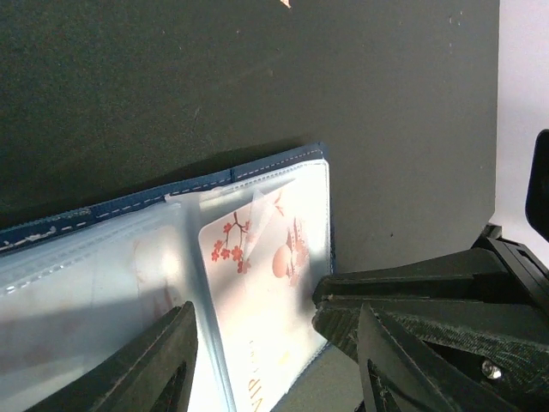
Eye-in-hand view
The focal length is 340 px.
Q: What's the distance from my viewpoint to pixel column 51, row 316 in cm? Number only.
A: 7.2
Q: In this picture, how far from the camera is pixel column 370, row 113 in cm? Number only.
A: 19.5
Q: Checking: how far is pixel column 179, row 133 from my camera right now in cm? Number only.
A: 10.3
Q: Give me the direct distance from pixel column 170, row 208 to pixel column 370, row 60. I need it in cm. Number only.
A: 15.2
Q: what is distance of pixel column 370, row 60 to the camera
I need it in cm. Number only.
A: 19.1
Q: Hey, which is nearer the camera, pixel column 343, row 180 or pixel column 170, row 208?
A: pixel column 170, row 208
